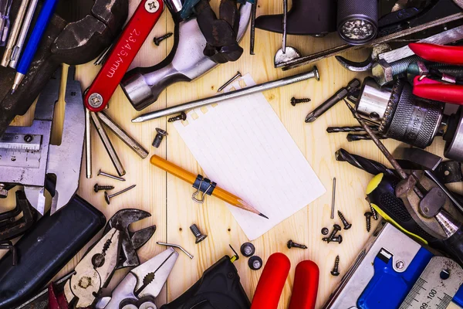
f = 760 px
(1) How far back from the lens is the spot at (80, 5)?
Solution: 56.1 cm.
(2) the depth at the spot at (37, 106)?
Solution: 55.8 cm or so.
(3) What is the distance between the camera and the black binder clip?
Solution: The camera is 55.9 cm from the black binder clip.
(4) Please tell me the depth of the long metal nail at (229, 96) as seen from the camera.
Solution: I'd say 56.5 cm.
